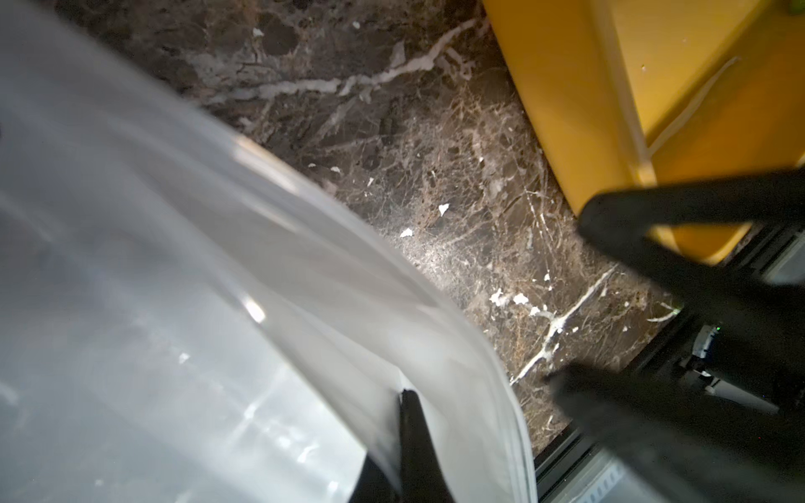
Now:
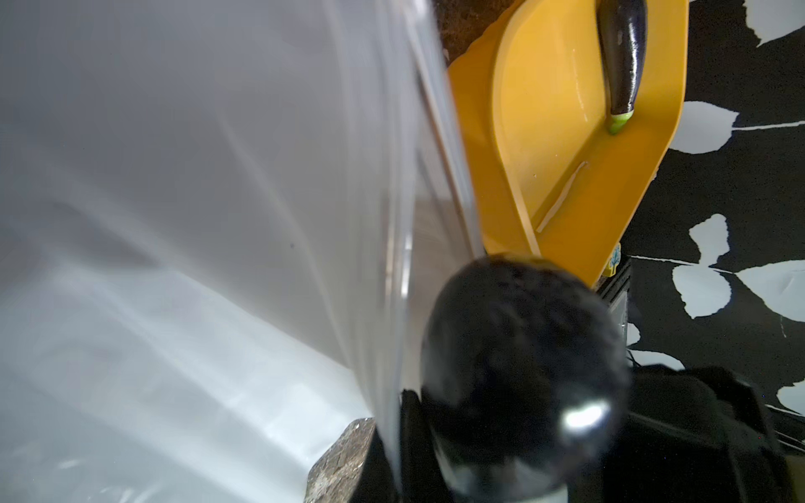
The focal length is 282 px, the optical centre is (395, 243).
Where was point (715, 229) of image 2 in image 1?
out of view
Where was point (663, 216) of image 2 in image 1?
out of view
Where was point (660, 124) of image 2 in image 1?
out of view
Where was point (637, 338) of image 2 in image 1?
out of view
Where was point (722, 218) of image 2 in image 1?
out of view
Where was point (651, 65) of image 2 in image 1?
out of view
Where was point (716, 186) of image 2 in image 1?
out of view
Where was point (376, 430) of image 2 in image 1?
moved
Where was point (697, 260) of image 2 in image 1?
out of view
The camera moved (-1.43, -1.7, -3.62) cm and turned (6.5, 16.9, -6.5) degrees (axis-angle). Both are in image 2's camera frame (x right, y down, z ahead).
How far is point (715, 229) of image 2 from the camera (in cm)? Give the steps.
In image 1: out of view, so can't triangulate
Depth by eye ≈ 46.5 cm
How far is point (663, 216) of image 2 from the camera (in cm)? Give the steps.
In image 1: out of view, so can't triangulate
Depth by eye ≈ 51.1 cm
